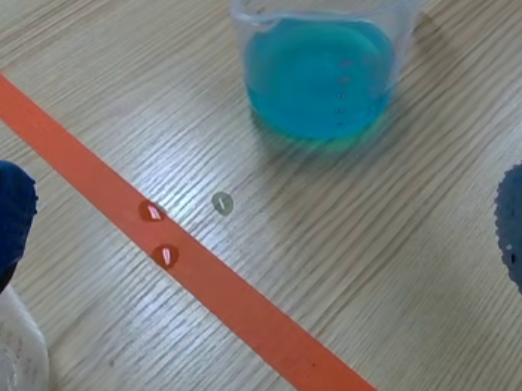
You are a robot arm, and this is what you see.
(1) Please check if the little pale teal liquid's width goes beyond 0.032m. Write 1 for yes and 0 for no.
Solution: 1
